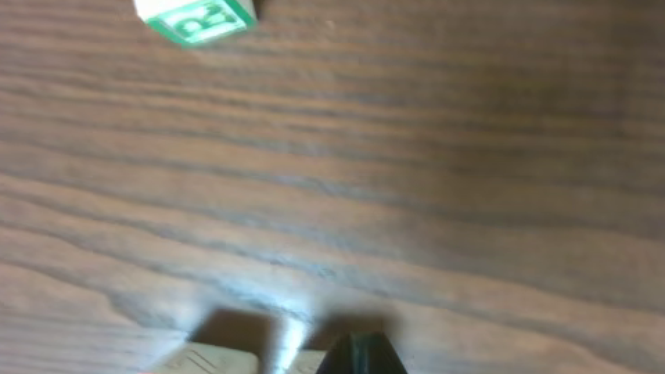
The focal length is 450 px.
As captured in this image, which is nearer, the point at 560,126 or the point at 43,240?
the point at 560,126

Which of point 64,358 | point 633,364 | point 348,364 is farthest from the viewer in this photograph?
point 64,358

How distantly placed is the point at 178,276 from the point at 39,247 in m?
0.059

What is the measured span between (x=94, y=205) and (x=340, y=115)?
10.2 cm

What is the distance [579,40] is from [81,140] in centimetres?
18.7

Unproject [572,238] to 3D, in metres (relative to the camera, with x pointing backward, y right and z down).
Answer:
(-0.150, 0.083, 0.018)

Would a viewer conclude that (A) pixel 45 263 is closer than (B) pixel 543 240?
No

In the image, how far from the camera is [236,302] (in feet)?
0.555

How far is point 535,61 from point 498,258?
2.73 inches

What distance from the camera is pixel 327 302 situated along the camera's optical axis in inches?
6.44

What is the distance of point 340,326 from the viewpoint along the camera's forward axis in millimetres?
163

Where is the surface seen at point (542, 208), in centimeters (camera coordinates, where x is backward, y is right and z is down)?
(-15.1, 7.3, 0.7)

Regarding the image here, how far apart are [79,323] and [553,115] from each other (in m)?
0.194

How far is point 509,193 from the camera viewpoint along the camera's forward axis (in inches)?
6.03

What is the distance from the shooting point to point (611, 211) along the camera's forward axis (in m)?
0.148

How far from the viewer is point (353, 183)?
0.532 feet

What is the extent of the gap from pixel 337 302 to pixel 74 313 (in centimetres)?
10.5

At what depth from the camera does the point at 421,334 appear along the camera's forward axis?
0.518 feet

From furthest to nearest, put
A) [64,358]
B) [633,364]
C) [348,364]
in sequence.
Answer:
[64,358] > [633,364] > [348,364]

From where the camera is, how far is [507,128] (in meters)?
0.154

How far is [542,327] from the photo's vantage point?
0.151m

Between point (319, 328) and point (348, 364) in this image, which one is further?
point (319, 328)

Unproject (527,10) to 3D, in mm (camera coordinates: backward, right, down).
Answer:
(-153, 67, -61)
